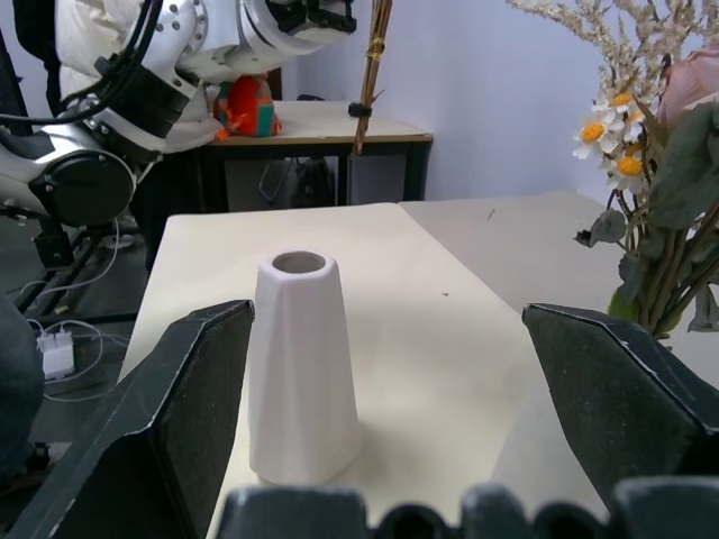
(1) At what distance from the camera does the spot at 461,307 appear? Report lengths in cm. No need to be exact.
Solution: About 50 cm.
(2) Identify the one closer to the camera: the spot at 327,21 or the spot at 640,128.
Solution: The nearer one is the spot at 640,128.
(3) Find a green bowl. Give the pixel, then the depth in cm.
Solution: I don't see the green bowl anywhere in the frame.
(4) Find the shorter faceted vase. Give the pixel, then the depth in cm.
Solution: 301,372, 25 cm
